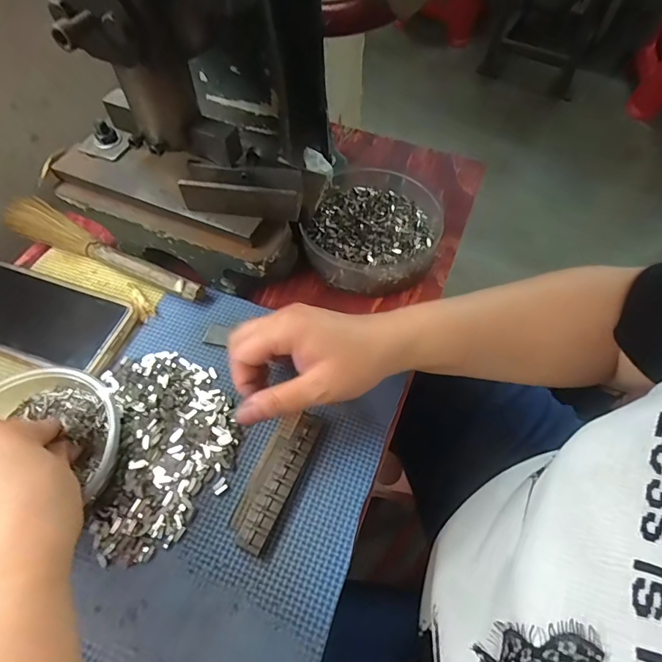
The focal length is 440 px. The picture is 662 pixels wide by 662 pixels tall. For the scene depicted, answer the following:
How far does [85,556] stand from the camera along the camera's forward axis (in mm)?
303

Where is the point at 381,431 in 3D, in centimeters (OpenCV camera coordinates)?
(4.0, 7.8, 34.4)

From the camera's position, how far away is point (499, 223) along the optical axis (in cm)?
182.4

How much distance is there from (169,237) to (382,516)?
0.883 meters

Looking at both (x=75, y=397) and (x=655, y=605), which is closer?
(x=655, y=605)

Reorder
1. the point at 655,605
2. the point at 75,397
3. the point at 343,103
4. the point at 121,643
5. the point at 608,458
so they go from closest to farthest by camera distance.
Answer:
1. the point at 655,605
2. the point at 608,458
3. the point at 121,643
4. the point at 75,397
5. the point at 343,103

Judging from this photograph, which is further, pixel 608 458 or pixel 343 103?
pixel 343 103

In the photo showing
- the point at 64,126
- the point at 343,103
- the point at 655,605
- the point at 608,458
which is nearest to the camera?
the point at 655,605

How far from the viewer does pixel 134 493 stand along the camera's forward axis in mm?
315

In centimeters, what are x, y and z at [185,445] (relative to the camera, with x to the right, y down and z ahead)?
(-10.6, 8.4, 33.0)

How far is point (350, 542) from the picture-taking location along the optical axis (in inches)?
12.04

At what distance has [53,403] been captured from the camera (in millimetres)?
329

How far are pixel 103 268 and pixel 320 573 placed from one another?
33.1cm

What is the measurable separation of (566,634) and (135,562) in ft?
0.839

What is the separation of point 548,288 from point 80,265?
425 millimetres

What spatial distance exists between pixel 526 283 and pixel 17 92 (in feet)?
1.924

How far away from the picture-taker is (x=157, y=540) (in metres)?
0.306

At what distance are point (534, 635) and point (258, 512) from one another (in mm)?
177

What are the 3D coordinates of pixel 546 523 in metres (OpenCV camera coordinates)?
(0.115, 0.102, 0.231)

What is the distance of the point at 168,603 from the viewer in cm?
29.0

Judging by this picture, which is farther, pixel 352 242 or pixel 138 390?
pixel 352 242

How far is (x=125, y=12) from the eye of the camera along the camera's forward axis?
24.2 cm

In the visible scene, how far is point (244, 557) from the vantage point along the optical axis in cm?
30.0
